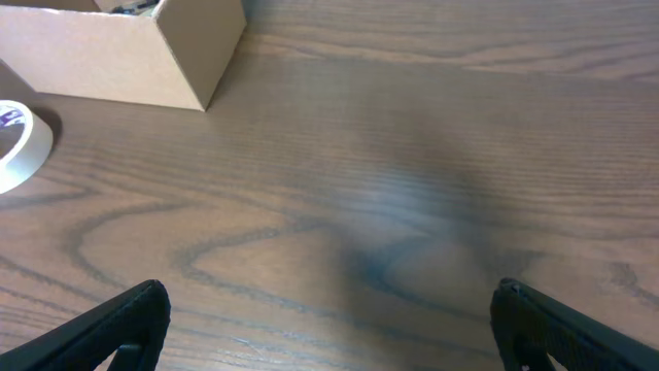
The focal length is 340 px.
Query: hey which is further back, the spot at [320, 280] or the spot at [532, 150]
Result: The spot at [532, 150]
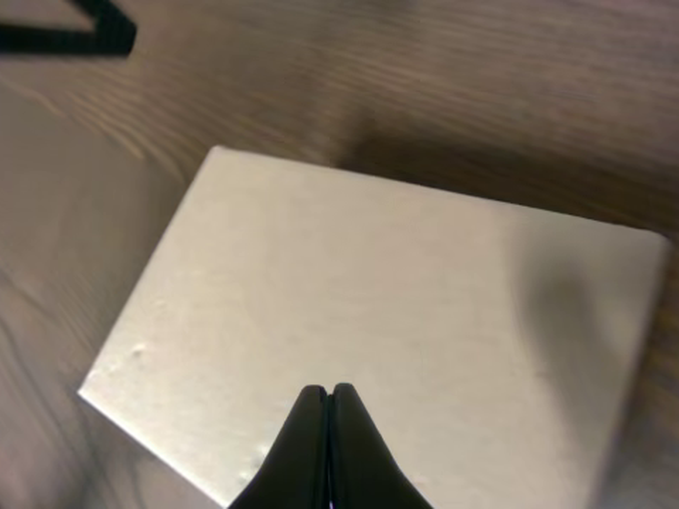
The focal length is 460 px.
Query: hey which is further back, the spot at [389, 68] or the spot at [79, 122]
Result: The spot at [79, 122]
